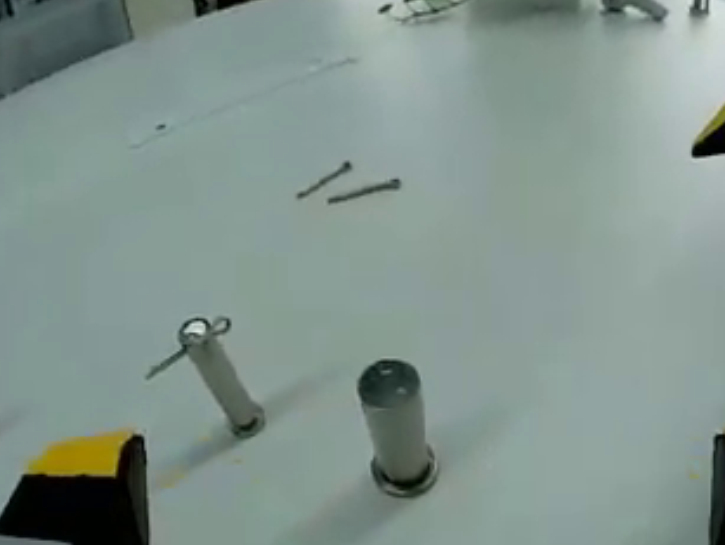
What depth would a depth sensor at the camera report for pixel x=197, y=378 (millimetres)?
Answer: The camera depth at pixel x=197, y=378 is 242 mm.
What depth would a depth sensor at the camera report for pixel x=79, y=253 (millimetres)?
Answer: The camera depth at pixel x=79, y=253 is 338 mm.
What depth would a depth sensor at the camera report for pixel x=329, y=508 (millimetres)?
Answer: The camera depth at pixel x=329, y=508 is 185 mm.
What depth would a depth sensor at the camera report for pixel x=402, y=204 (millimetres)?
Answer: The camera depth at pixel x=402, y=204 is 334 mm.
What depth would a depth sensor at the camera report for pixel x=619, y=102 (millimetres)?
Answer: The camera depth at pixel x=619, y=102 is 427 mm.
